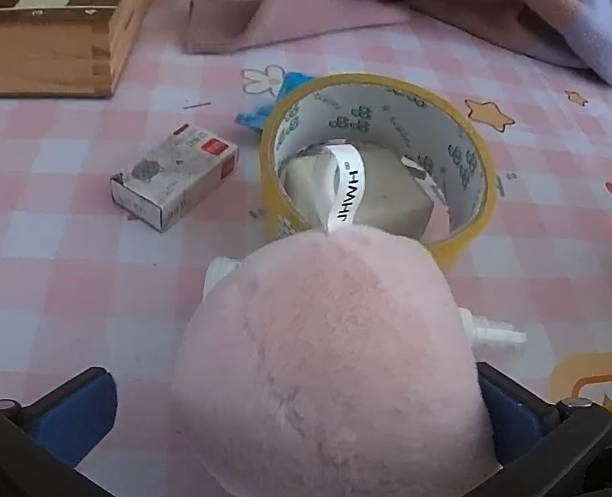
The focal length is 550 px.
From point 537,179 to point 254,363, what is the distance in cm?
25.2

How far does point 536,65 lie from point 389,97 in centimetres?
26.0

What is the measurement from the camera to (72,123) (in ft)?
0.879

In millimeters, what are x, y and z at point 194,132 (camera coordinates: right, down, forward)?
(-53, -55, 255)

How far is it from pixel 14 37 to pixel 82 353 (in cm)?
18.0

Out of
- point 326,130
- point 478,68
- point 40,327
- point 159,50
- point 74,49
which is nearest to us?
point 40,327

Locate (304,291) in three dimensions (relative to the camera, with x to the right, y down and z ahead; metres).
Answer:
(0.000, 0.009, 0.114)

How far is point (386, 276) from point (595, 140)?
0.311 metres

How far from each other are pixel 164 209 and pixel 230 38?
162 mm

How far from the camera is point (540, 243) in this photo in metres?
0.266

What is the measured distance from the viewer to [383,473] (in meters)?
0.104

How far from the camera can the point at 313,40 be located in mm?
365

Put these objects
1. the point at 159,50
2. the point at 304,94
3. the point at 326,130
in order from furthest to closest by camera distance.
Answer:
the point at 159,50 > the point at 326,130 > the point at 304,94

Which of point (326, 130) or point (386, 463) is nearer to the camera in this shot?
point (386, 463)

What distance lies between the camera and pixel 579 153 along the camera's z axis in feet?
1.096

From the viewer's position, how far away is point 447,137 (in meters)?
0.218

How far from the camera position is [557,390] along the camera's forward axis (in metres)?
0.209

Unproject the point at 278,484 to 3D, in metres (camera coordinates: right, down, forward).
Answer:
(-0.005, 0.048, 0.106)

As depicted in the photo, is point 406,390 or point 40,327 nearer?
point 406,390

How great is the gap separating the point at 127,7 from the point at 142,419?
0.236 m

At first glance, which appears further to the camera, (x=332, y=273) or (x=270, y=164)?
(x=270, y=164)

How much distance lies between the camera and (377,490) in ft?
0.340

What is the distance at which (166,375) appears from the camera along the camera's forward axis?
0.188m
